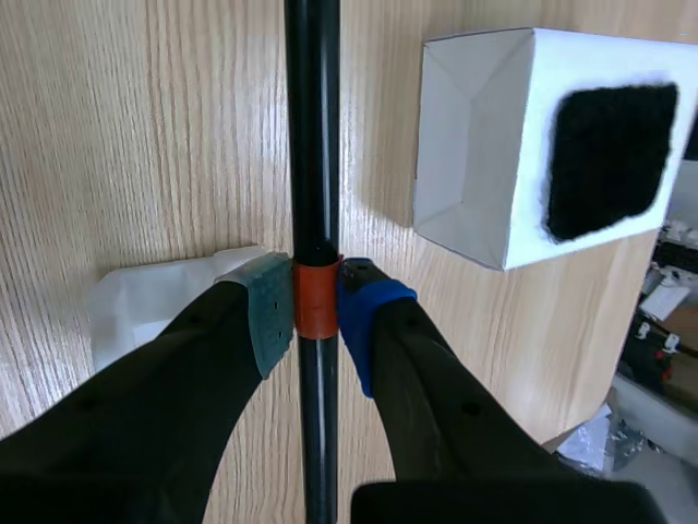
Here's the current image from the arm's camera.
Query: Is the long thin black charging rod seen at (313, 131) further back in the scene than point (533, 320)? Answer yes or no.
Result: No.
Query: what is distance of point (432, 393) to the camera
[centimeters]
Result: Its depth is about 6.6 centimeters.
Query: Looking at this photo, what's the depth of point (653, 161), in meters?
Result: It's about 0.247 meters away.
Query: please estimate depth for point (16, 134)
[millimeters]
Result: Roughly 167 millimeters.
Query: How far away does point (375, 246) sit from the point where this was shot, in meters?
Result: Roughly 0.272 meters from the viewpoint.
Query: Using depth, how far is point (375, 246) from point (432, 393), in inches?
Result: About 8.2 inches apart.
